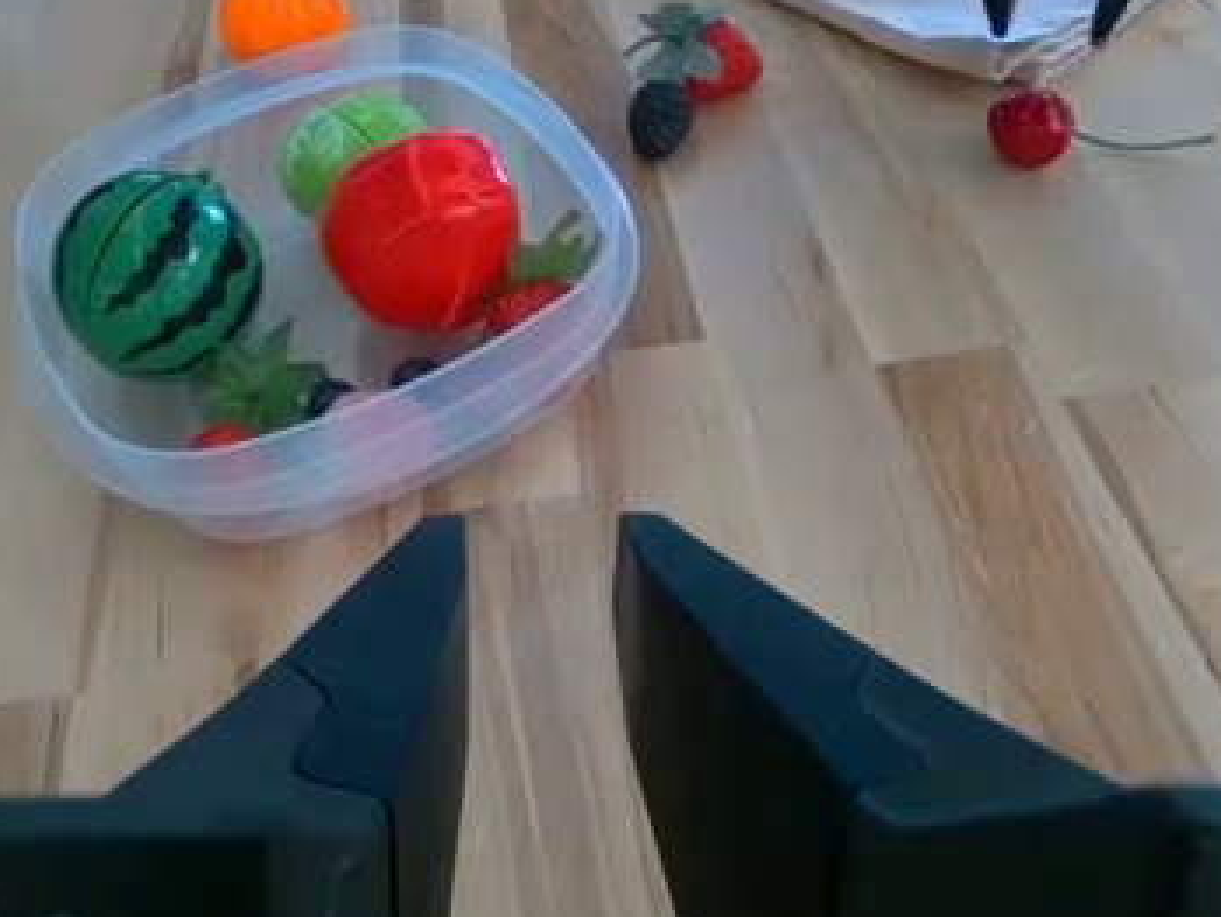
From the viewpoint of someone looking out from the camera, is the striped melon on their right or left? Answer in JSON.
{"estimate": "left"}
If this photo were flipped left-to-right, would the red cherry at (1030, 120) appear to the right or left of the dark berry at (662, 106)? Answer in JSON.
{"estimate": "left"}
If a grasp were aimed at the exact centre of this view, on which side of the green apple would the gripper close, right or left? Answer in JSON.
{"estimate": "right"}
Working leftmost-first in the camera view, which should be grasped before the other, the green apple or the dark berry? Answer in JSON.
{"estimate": "the green apple"}
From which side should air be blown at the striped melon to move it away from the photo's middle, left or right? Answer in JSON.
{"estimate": "right"}
